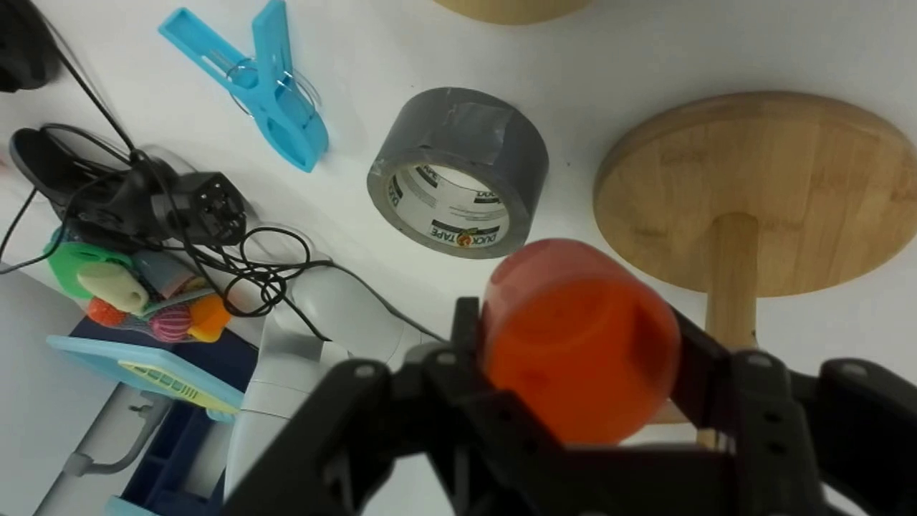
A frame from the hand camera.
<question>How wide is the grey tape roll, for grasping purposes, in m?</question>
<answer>0.09 m</answer>
